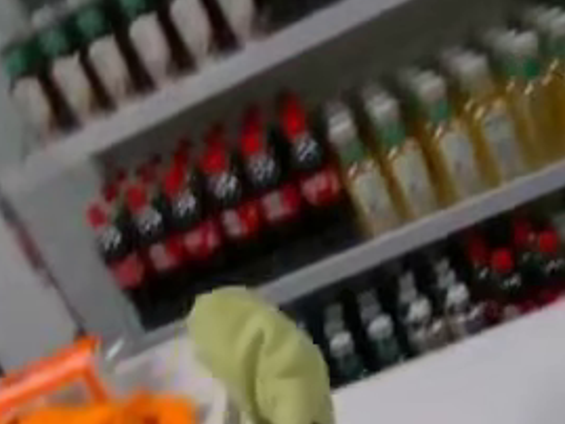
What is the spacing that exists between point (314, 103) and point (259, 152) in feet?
0.95

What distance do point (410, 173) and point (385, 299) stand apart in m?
0.29

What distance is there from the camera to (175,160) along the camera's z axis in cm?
128.0

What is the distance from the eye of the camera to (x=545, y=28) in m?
1.10

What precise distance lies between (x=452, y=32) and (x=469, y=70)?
28.7cm

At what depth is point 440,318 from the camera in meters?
1.17

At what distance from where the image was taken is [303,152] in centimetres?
112.0

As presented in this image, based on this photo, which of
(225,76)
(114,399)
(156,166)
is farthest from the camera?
(156,166)

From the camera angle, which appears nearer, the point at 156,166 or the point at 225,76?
the point at 225,76

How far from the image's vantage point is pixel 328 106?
1.25 m

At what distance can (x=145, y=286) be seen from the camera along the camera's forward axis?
1.19 m

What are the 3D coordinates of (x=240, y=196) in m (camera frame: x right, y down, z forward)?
(-0.070, -0.024, 1.140)

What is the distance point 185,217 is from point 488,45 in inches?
22.12

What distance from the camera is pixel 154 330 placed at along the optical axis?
1.19m

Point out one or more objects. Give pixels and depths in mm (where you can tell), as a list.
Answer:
- bottle shelves [416,126]: 1149 mm
- T-shirt [265,362]

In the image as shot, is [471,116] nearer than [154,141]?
Yes

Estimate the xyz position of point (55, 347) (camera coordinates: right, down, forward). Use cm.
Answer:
(-62.8, 37.3, 185.9)

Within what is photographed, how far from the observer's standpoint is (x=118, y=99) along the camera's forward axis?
3.665ft
